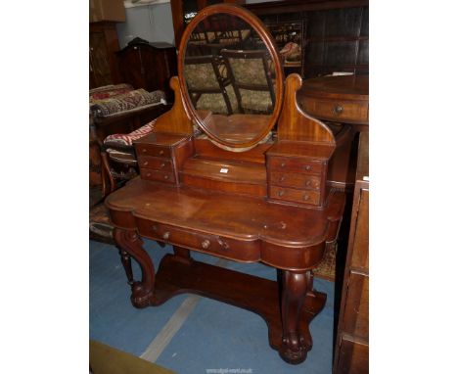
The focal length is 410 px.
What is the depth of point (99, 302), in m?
2.630
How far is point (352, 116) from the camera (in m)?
2.239
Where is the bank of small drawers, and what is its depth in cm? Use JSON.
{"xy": [296, 180], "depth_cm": 180.0}
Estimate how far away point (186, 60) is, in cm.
197.2
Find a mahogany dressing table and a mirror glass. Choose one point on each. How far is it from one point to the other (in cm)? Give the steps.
Mahogany dressing table: pixel (235, 198), depth ≈ 197.6 cm
Mirror glass: pixel (231, 78), depth ≈ 192.5 cm
Offset across the image ≈ 56.6 cm
Depth offset = 197.6 − 192.5 = 5.1 cm
Distance = √(offset across the image² + depth offset²) = √(56.6² + 5.1²) = 56.8 cm
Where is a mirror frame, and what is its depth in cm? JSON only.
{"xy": [270, 49], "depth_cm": 173.7}
